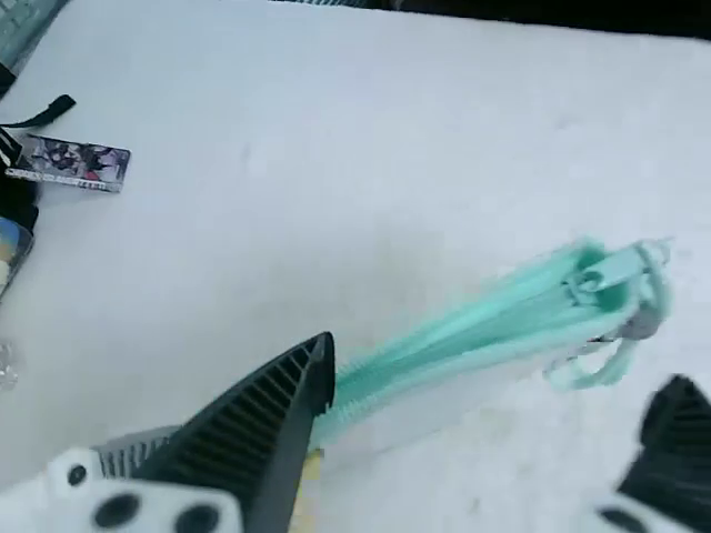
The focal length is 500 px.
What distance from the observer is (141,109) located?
51.6cm

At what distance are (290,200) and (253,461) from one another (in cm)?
35.2

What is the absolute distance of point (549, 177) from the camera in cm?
37.8

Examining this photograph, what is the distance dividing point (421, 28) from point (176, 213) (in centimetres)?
28.2

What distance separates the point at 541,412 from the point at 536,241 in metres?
0.12

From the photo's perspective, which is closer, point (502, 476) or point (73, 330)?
point (502, 476)

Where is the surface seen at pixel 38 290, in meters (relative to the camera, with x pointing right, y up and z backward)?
(-0.295, -0.021, -0.452)

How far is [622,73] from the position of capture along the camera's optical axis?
1.306 feet

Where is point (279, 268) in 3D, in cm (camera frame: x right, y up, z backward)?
(-7.0, -0.1, -40.2)

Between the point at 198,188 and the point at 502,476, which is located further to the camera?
the point at 198,188

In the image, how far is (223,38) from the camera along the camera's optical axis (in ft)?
1.73

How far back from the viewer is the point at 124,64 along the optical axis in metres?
0.55

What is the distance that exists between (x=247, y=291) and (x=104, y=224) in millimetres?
170

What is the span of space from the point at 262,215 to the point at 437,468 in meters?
0.24

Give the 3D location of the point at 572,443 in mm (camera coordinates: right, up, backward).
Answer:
(125, -107, -304)

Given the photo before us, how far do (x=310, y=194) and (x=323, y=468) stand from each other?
0.21 m

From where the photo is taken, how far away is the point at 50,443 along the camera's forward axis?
38.8 centimetres

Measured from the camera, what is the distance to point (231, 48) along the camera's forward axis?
0.52m

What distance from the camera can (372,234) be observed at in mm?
393

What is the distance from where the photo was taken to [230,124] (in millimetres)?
478
